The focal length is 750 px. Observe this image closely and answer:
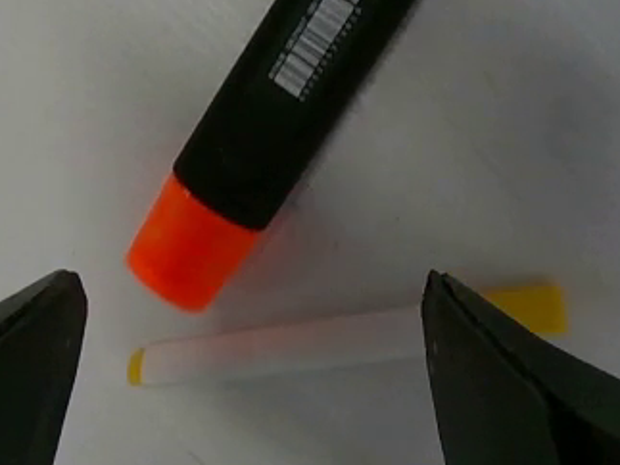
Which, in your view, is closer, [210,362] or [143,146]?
[143,146]

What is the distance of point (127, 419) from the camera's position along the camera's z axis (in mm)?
243

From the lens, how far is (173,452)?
24.4cm

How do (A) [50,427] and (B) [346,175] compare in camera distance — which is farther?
(B) [346,175]

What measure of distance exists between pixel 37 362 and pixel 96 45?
9.7 cm

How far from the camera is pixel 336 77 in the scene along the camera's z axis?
16.3 cm

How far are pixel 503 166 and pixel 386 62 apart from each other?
0.117ft

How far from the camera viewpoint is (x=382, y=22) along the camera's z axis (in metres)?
0.157

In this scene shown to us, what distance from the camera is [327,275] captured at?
198 millimetres

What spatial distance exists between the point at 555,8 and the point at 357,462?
137mm

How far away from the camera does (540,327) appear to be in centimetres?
18.0

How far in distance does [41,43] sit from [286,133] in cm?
7.4

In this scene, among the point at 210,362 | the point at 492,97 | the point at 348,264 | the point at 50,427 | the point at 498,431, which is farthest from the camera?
the point at 210,362

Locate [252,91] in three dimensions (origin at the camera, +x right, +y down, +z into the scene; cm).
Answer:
(-1.3, -3.2, 16.7)

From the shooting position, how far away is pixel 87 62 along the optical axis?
0.191 metres

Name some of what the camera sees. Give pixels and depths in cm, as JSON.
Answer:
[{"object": "highlighter", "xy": [294, 89], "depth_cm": 16.5}]

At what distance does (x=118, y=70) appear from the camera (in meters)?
0.190

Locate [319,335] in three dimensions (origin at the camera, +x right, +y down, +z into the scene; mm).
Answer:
(2, 28, 204)
